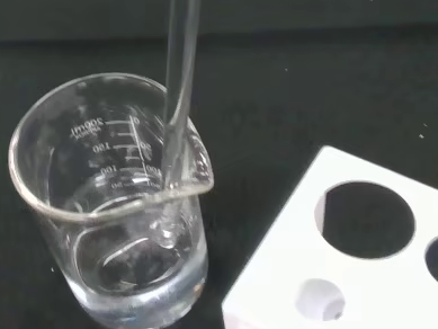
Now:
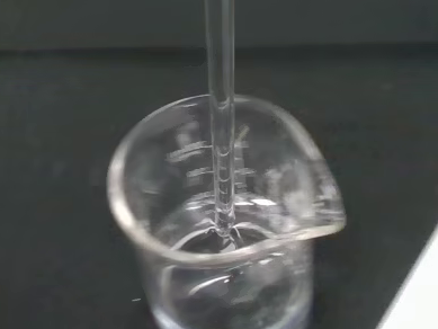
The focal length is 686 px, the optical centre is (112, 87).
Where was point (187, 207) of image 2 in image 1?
[94, 184]
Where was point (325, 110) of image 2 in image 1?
[230, 92]
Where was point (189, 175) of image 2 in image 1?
[93, 152]
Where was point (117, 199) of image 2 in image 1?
[16, 172]
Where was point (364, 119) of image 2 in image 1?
[263, 99]
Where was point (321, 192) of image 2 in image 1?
[200, 158]
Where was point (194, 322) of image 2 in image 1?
[94, 283]
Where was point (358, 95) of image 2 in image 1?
[259, 77]
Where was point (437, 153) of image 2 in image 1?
[326, 127]
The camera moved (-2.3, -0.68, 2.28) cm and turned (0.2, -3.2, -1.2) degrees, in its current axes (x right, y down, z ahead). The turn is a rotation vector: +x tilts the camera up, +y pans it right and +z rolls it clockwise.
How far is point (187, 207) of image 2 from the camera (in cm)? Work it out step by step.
Match in image 1: (94, 184)
Lens distortion: small
Without the rotation = (94, 184) rotated by (-0.2, 3.2, 1.2) degrees = (130, 186)
Disparity in x = 130 - 187 = -57 px
Pixels from centre = 130 - 112 = 18 px
Depth = (focal length * move right - pixels from centre * move ahead) / disparity = (686 * (-2.3) - 18 * 2.28) / (-57) = (-1577.8 - 41.04) / (-57) = -1618.84 / (-57) = 28.4 cm
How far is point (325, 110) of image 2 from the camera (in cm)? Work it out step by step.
Match in image 1: (230, 92)
Lens distortion: small
Without the rotation = (230, 92) rotated by (-0.2, 3.2, 1.2) degrees = (270, 97)
Disparity in x = 270 - 325 = -55 px
Pixels from centre = 270 - 112 = 158 px
Depth = (focal length * move right - pixels from centre * move ahead) / disparity = (686 * (-2.3) - 158 * 2.28) / (-55) = (-1577.8 - 360.24) / (-55) = -1938.04 / (-55) = 35.2 cm
